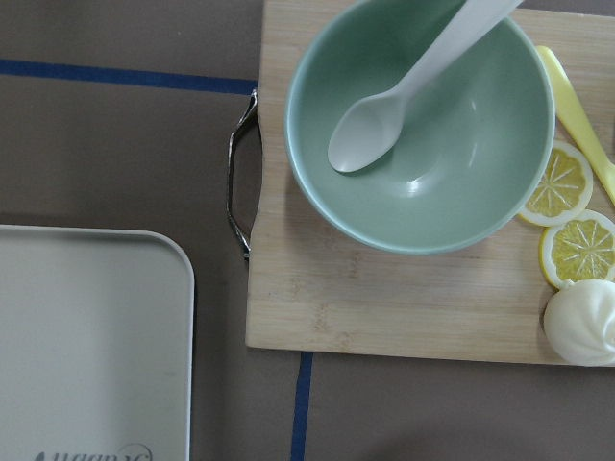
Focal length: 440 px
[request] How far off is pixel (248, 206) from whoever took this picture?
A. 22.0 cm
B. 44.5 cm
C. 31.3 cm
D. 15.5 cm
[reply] C
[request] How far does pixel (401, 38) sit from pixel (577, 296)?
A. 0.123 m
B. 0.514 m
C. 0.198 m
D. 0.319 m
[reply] C
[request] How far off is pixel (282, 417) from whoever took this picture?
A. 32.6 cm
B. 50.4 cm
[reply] A
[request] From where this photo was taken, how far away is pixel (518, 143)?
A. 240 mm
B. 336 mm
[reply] A
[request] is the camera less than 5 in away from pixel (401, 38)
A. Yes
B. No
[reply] B
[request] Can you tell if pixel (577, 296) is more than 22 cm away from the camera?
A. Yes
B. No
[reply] A
